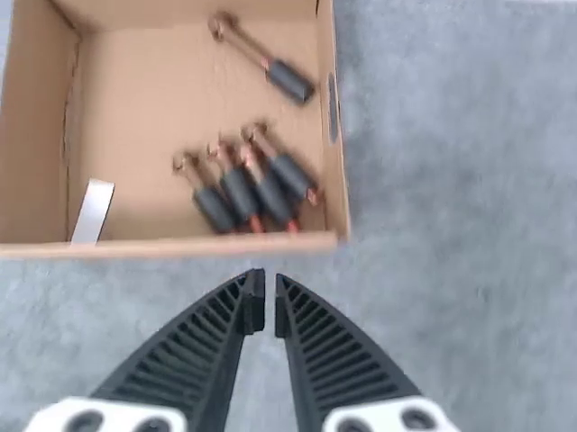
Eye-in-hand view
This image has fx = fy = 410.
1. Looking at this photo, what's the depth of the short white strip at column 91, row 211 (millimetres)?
283
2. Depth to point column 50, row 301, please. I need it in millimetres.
276
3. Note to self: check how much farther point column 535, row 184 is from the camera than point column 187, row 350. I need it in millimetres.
194
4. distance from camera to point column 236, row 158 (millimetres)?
283
